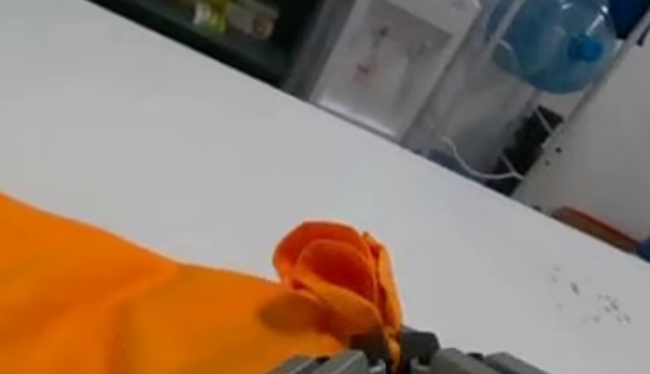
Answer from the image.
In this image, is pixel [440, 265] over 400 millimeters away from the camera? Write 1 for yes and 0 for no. 1
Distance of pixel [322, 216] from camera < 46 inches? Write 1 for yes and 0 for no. 1
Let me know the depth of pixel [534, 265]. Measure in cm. approximately 59.9 centimeters
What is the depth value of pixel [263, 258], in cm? approximately 41.0 centimeters
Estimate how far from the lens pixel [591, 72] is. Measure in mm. approximately 1454 millimeters
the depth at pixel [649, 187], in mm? approximately 2118 millimeters
